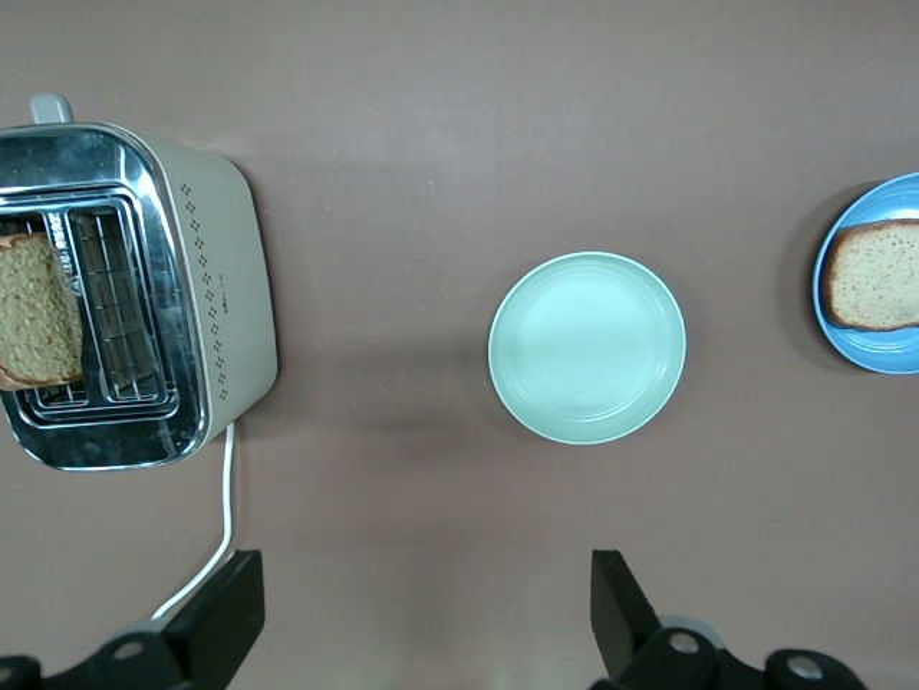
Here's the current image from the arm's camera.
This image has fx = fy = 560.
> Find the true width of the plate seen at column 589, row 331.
About 20.0 cm.
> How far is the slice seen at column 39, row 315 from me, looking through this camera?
About 38.9 cm.
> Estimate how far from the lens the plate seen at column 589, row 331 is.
About 57.3 cm.
